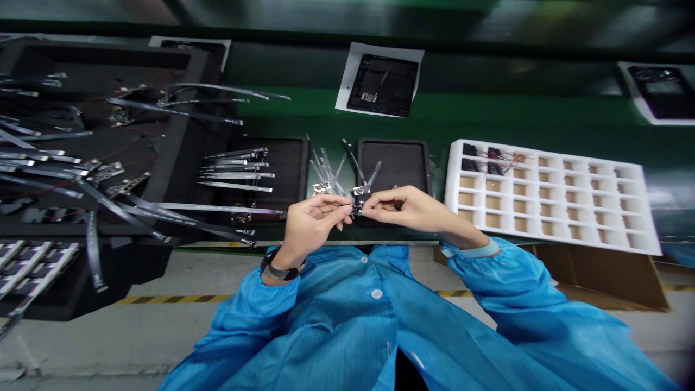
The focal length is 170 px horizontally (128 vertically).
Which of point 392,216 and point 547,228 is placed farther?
point 547,228

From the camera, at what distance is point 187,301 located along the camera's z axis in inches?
40.84

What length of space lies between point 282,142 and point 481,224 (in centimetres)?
47.4

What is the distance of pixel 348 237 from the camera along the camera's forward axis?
34.4 cm

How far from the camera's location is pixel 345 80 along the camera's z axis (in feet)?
1.431

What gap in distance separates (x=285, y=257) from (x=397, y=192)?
0.194 m

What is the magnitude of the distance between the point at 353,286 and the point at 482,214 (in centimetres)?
32.0

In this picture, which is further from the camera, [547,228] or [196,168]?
[547,228]

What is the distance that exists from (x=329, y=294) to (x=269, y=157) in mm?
384

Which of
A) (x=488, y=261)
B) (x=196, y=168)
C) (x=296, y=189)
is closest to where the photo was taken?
(x=196, y=168)

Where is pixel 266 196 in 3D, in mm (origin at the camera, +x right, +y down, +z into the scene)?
(-149, 12, 341)

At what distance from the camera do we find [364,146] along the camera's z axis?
37.6 cm

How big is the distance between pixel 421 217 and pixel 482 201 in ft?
0.766

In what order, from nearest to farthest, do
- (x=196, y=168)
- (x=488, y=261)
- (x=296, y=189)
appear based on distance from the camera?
1. (x=196, y=168)
2. (x=488, y=261)
3. (x=296, y=189)

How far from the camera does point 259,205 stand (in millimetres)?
339

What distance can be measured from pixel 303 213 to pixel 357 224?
0.484 feet

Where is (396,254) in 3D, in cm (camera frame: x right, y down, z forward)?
(17.1, 24.7, 50.4)

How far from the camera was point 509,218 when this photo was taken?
1.127 ft

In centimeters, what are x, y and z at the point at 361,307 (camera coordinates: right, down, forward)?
(3.5, 24.7, 27.1)

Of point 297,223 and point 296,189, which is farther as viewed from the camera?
point 296,189

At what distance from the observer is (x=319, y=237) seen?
227 millimetres

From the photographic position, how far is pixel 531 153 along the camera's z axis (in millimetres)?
377

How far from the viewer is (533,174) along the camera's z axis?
36.6 cm
